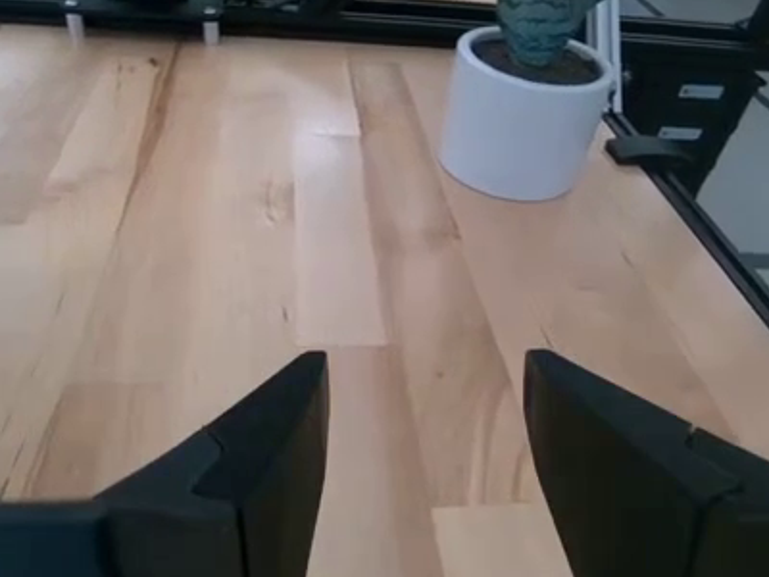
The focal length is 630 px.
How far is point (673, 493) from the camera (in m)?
0.06
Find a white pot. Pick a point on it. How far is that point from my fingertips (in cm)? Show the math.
Where the fingertips would meet: pixel (432, 384), depth ≈ 11.0 cm
White pot: pixel (527, 106), depth ≈ 34.5 cm
Ahead = object depth - fingertip depth = 34.5 - 11.0 = 23.5 cm
Right of the fingertips ≈ 7.5 cm
Down from the fingertips ≈ -11.3 cm
Total distance = sqrt(ahead^2 + right^2 + down^2) = sqrt(23.5^2 + 7.5^2 + (-11.3)^2) = 27.1 cm
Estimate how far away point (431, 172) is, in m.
0.40
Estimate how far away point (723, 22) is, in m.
0.63
